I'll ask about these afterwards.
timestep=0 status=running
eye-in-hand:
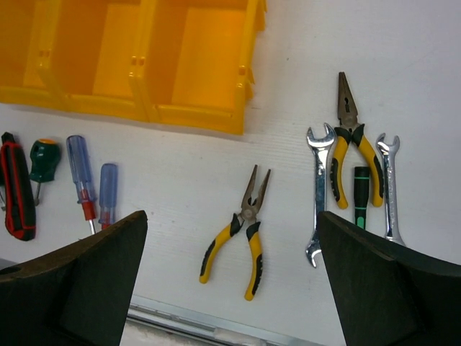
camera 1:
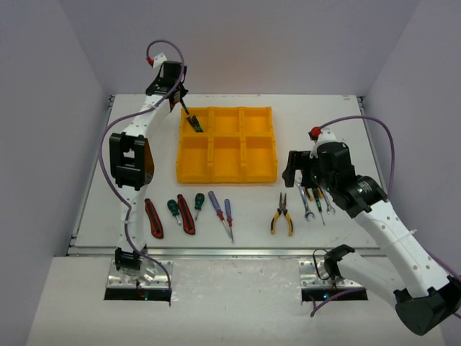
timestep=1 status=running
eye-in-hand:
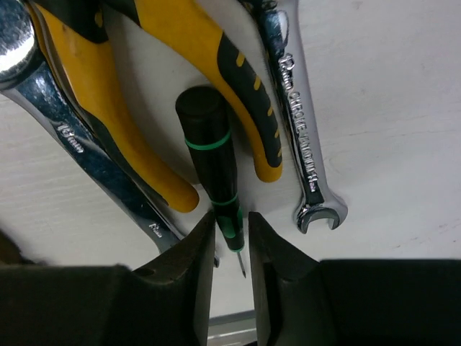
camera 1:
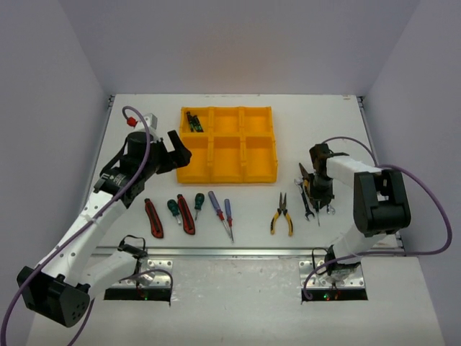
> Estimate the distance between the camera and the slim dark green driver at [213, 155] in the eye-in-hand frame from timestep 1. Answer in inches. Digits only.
3.8
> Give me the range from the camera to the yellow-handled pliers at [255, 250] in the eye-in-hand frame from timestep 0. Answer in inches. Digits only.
13.4
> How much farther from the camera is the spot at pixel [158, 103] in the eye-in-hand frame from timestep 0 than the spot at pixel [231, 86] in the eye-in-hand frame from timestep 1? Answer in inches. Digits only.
10.1
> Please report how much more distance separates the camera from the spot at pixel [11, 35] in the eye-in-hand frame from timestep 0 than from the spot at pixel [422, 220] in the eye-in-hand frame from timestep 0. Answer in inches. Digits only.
2.8
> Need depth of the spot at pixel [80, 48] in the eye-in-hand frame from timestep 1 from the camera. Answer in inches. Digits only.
2.8
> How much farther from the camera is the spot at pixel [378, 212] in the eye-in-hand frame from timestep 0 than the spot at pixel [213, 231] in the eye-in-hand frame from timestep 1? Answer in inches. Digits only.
7.5
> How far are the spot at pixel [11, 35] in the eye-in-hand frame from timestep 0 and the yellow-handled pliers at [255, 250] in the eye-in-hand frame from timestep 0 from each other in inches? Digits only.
17.4
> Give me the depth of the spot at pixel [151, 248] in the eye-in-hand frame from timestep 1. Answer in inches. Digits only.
6.4
